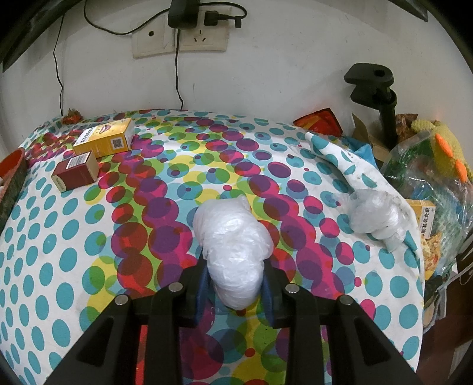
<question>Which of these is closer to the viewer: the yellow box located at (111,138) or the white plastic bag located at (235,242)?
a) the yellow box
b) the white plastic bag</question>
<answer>b</answer>
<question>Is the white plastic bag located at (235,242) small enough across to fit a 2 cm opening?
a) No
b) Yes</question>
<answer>a</answer>
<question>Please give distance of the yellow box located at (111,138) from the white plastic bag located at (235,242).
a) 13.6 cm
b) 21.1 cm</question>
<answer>b</answer>
